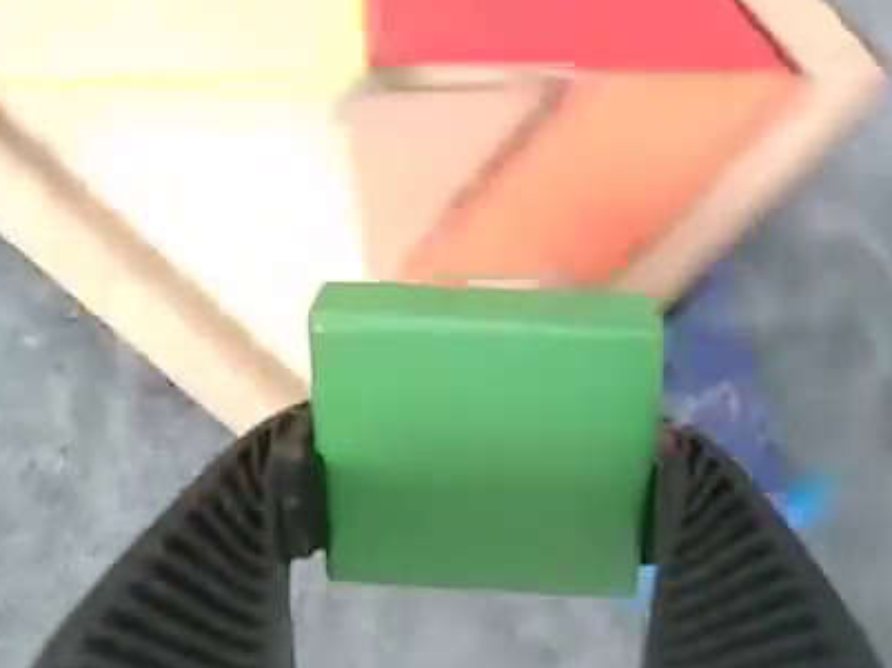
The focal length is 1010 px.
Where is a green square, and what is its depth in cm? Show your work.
Location: (487, 418)
Edges: (316, 433), (653, 446)
Span in pixels = √((653 - 316)² + (446 - 433)²) = 337 px
Actual span ≈ 3.9 cm
Depth = focal length · actual span / span in pixels = 1010 · 3.9 / 337 = 11.7 cm
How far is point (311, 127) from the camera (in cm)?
16.7
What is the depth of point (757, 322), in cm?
18.9
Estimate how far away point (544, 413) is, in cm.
11.4
